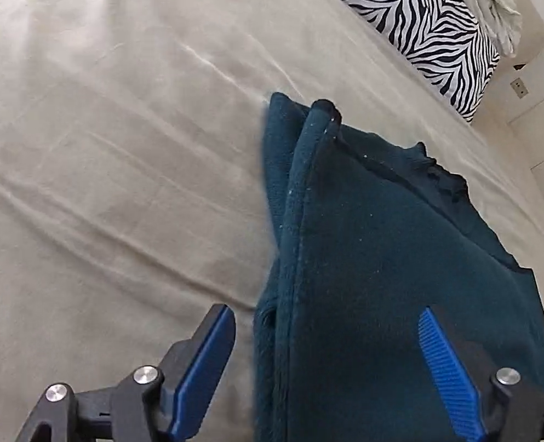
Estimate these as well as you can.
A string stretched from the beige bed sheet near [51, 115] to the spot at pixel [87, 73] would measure 1.4 inches.
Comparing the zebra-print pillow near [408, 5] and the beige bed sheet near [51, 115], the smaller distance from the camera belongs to the beige bed sheet.
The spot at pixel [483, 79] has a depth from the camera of 28.0 inches.
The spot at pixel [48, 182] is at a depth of 4.8 inches.
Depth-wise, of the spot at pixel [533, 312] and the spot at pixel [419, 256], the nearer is the spot at pixel [419, 256].
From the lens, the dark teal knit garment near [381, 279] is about 8.3 inches away.
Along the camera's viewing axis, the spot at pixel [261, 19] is 12.0 inches out.
